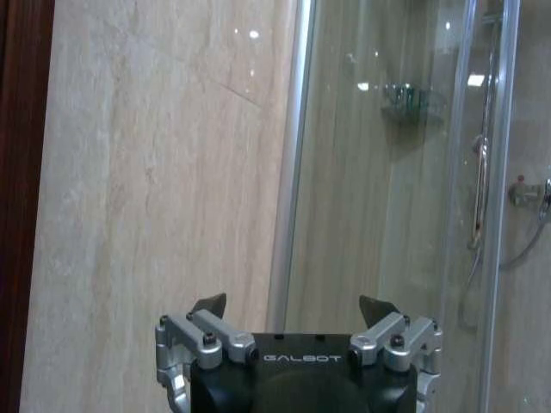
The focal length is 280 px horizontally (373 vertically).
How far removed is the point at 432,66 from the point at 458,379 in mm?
468

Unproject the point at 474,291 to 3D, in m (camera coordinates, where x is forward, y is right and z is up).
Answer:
(0.514, 0.363, -0.111)

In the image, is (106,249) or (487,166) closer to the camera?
(106,249)

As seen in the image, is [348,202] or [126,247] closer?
[126,247]

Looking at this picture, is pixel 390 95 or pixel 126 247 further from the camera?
pixel 390 95

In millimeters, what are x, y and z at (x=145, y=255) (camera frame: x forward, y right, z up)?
(494, -233, -60)

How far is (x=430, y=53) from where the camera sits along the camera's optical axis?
598 millimetres

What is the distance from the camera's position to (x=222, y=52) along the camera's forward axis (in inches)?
23.12

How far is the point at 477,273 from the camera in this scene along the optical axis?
0.514m

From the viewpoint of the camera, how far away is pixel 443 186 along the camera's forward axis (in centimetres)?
54.4

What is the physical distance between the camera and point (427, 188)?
0.567 meters

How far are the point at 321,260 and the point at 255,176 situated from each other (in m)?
0.227

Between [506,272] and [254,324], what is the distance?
3.396 feet

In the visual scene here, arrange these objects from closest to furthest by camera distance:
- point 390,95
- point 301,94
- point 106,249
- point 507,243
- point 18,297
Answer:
point 18,297
point 106,249
point 390,95
point 301,94
point 507,243

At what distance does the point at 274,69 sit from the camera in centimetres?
71.1

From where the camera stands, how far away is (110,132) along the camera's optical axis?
0.438 meters

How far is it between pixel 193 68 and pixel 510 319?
1296 millimetres

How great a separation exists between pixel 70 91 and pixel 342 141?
54.7 centimetres

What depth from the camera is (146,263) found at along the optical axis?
497mm

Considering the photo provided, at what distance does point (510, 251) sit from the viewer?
1.100 meters

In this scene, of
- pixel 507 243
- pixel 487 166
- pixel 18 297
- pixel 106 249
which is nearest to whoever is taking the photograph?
pixel 18 297

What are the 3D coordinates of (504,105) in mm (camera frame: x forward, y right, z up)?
(526, 429, 150)

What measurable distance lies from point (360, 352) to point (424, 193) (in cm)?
52.2
